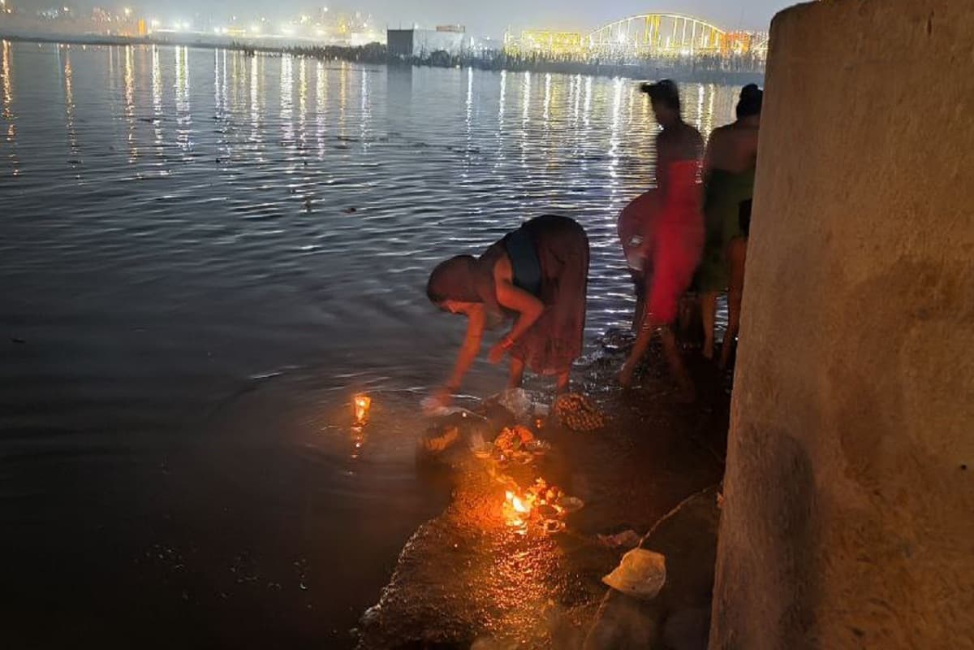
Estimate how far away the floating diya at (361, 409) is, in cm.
590.2
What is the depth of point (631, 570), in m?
3.24
